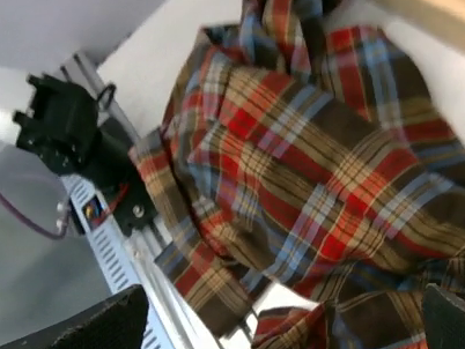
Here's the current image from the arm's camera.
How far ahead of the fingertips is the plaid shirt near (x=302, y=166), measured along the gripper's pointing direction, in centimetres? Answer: roughly 18.7 cm
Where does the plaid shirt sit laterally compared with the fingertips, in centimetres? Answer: 1.1 cm to the right
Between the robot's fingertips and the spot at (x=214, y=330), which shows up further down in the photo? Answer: the spot at (x=214, y=330)
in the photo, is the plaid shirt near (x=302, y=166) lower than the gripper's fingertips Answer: no
